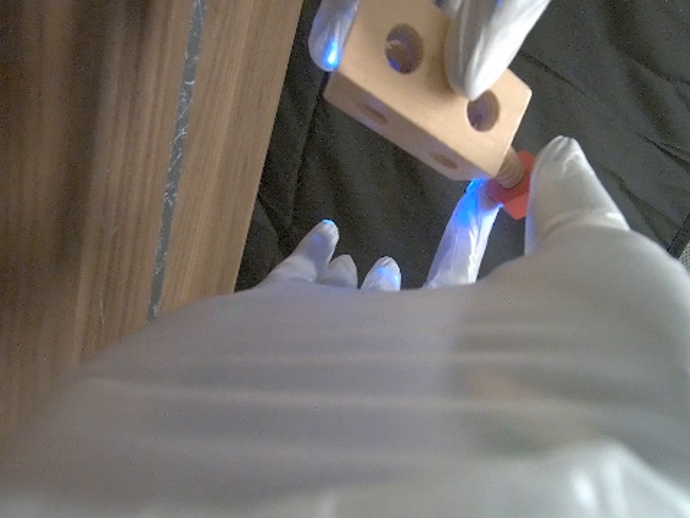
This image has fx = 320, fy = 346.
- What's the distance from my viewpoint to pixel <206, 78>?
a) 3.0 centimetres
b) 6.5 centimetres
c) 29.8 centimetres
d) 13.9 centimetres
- c) 29.8 centimetres
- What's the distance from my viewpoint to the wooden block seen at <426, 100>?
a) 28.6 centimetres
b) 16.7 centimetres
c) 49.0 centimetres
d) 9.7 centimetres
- d) 9.7 centimetres
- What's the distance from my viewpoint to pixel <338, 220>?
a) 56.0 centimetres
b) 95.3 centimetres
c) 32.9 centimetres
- a) 56.0 centimetres
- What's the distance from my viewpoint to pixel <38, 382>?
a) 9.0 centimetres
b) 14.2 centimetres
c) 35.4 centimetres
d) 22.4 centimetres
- d) 22.4 centimetres
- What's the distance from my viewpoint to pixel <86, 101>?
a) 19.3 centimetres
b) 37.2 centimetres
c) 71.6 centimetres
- a) 19.3 centimetres
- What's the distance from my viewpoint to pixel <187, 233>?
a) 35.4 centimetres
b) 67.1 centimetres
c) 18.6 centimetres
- a) 35.4 centimetres
